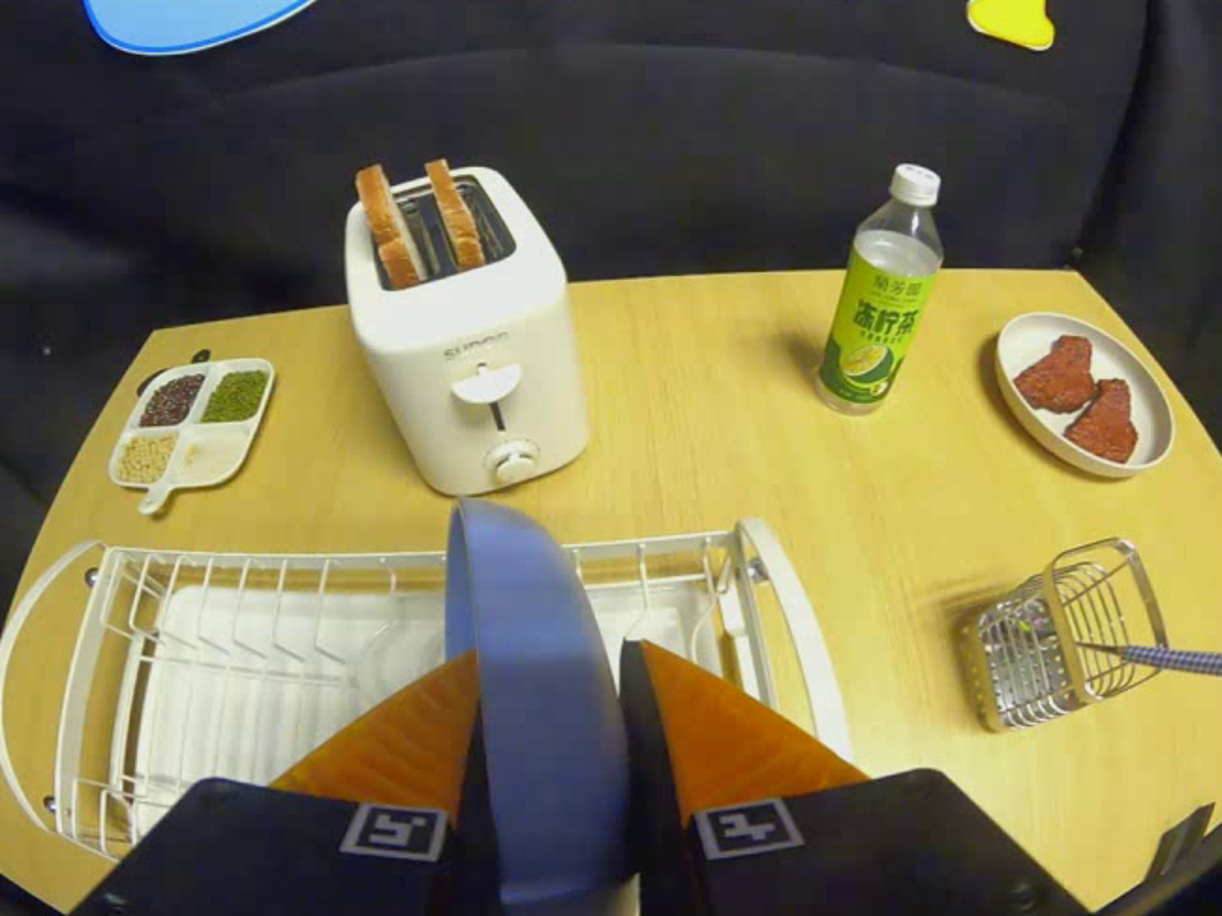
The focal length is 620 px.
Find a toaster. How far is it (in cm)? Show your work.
Position in the image: (466, 333)
Edges: (358, 343), (569, 306)
Span in the image = sqrt((569 - 358)^2 + (343 - 306)^2) = 214 px
Actual span: about 11.3 cm
Depth = focal length * actual span / span in the image = 620 * 11.3 / 214 = 32.7 cm
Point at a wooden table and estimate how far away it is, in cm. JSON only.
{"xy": [742, 417], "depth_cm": 46.2}
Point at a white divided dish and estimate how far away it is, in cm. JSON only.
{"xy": [194, 427], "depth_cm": 44.4}
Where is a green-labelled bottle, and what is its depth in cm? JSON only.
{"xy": [883, 301], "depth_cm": 36.2}
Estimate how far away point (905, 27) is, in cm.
43.7
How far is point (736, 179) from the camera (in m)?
0.57
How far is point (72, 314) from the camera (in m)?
0.56
